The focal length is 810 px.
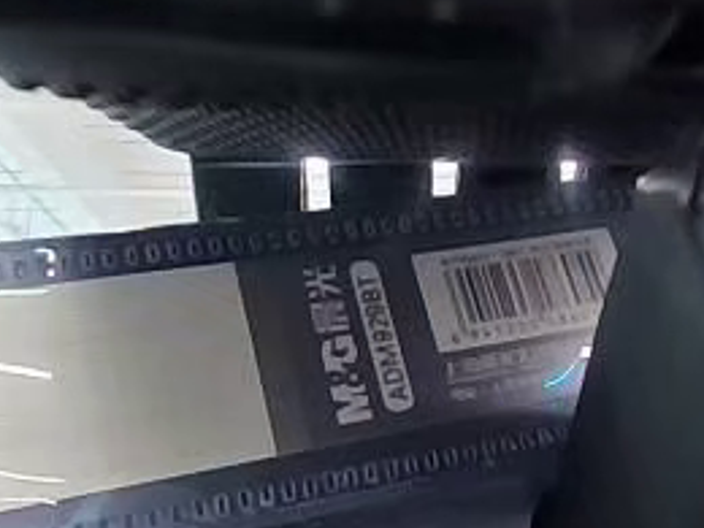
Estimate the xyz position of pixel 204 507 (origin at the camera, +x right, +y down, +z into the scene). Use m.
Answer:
(-0.013, 0.022, 0.073)

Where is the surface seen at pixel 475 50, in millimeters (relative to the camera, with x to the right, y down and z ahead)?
(8, -13, 52)

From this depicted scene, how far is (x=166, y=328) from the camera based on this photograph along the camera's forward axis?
8.2 cm

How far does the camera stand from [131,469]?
7.4 cm

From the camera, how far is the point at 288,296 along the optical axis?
0.086 metres

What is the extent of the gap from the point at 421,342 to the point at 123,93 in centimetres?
3.8

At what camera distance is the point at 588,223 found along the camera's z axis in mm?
93

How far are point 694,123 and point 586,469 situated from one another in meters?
0.028

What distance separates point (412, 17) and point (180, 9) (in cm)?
1.4

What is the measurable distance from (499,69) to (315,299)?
0.127 feet

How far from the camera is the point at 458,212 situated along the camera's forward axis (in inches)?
3.64

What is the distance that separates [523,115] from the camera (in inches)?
2.39

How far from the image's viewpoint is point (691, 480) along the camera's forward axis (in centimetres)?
5.0

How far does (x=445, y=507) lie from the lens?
7.8cm

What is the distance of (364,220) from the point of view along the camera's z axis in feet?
0.300

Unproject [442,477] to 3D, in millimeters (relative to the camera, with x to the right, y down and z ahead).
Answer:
(9, 21, 77)

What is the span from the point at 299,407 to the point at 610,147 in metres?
0.038

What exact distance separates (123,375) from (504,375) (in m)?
0.038
